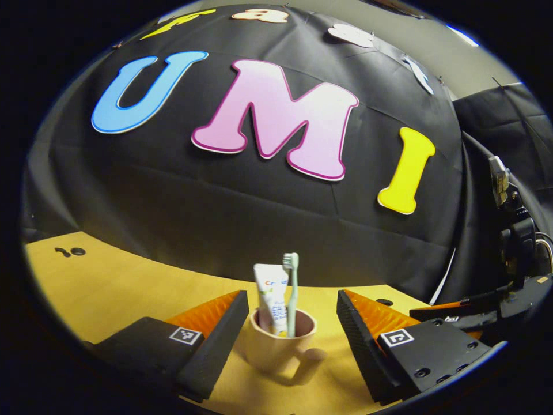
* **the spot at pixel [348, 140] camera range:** 43.0 centimetres
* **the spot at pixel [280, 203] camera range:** 42.3 centimetres
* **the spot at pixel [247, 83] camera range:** 34.4 centimetres
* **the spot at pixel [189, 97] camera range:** 32.0 centimetres
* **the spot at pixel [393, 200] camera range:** 48.1 centimetres
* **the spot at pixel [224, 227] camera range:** 40.6 centimetres
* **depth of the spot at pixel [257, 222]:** 42.0 centimetres
